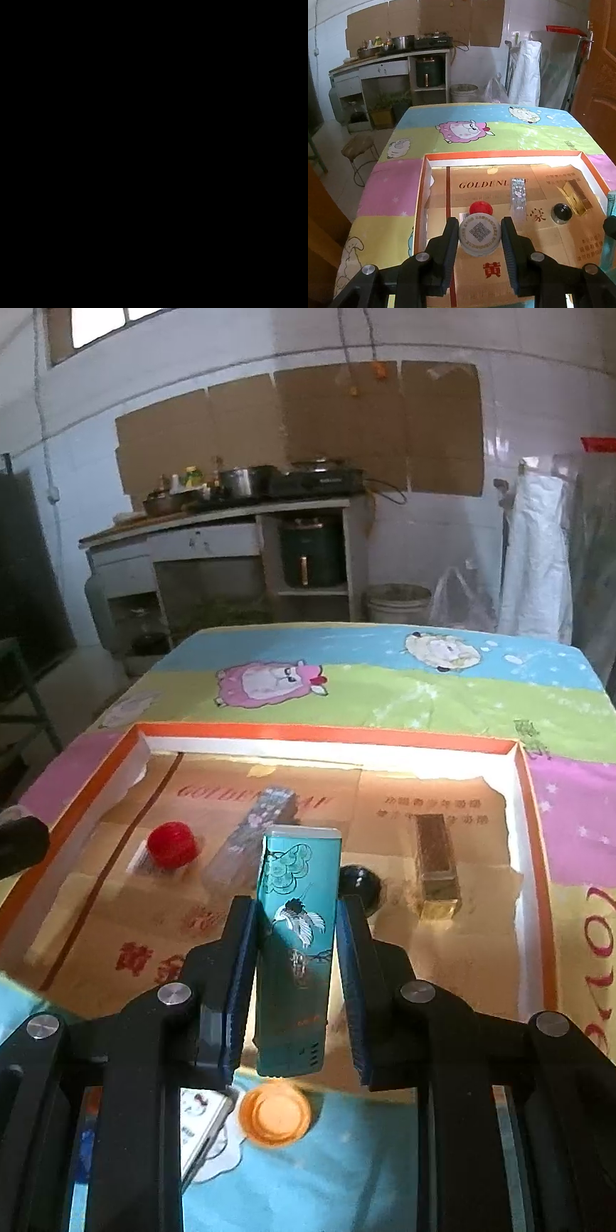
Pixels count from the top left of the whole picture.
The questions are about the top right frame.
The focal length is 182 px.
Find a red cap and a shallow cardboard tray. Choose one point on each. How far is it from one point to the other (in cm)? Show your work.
Red cap: pixel (481, 208), depth ≈ 23.5 cm
Shallow cardboard tray: pixel (595, 172), depth ≈ 28.4 cm
Gap in the image plane ≈ 21.4 cm
Depth gap = 28.4 − 23.5 = 4.9 cm
Straight-line distance = √(gap in the image plane² + depth gap²) = √(21.4² + 4.9²) = 22.0 cm
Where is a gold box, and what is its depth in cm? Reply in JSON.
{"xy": [576, 201], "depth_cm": 25.1}
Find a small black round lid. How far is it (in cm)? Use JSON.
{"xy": [561, 213], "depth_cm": 23.5}
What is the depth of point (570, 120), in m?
0.507
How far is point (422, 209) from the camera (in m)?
0.232
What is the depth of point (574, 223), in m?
0.237
